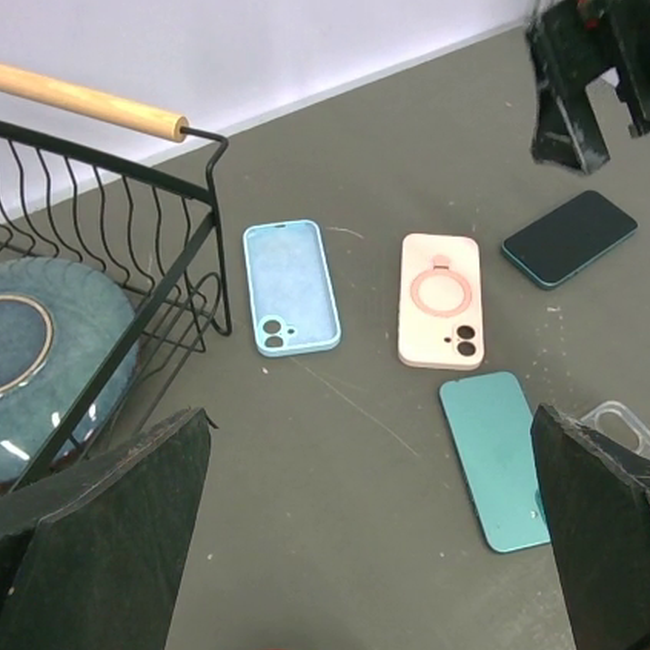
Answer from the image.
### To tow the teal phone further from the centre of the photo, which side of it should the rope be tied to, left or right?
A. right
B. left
A

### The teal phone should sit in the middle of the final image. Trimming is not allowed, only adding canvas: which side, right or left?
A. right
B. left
A

